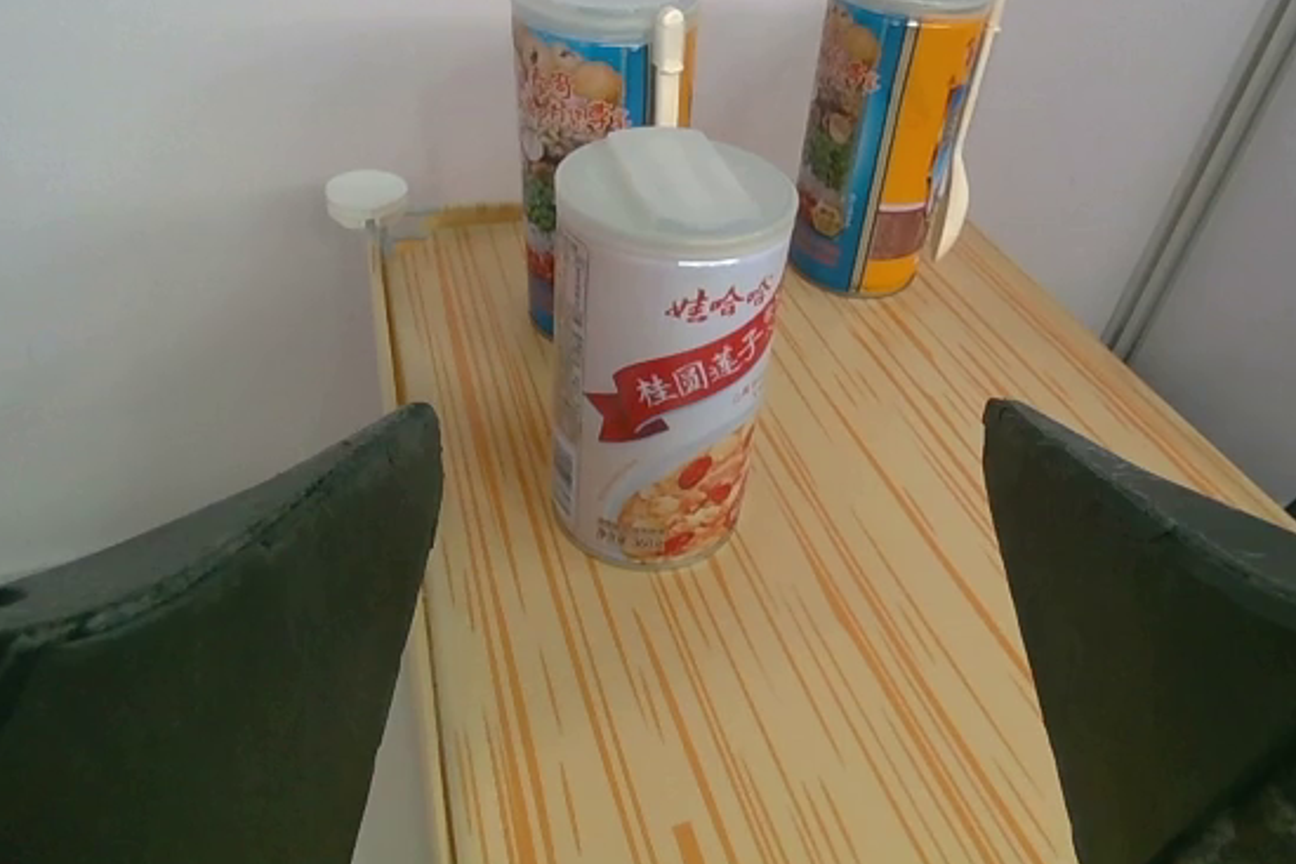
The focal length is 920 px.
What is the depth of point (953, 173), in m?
0.418
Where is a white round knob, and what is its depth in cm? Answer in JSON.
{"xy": [364, 194], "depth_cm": 41.2}
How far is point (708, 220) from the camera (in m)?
0.230
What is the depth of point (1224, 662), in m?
0.078
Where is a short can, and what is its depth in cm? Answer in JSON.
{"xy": [587, 10], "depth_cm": 29.5}
